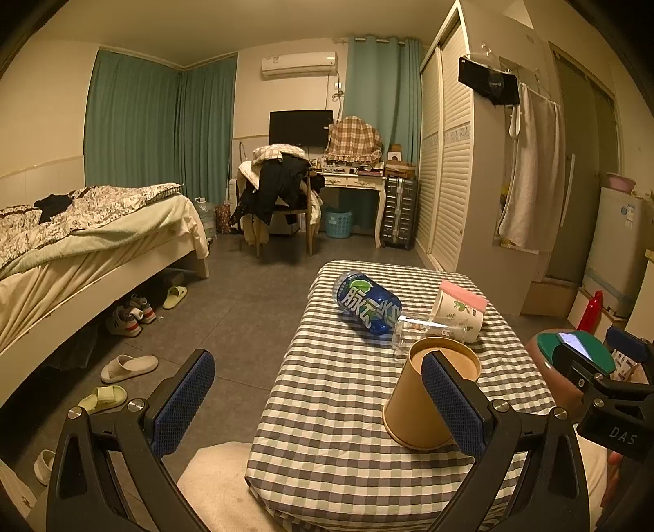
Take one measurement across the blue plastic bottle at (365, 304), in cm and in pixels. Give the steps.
Actual size ≈ 5.9 cm
Edge pixels: (355, 316), (381, 286)
Size in the image = sqrt((381 - 355)^2 + (316 - 286)^2) = 40 px
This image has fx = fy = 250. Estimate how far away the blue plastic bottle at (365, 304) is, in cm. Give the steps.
Distance = focal length * actual size / size in the image = 250 * 5.9 / 40 = 36.9 cm
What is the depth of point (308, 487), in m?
0.16
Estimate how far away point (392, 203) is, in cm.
223.1
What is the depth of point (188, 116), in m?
2.60
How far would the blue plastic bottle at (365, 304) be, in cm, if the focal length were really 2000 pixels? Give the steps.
Distance = focal length * actual size / size in the image = 2000 * 5.9 / 40 = 295.0 cm
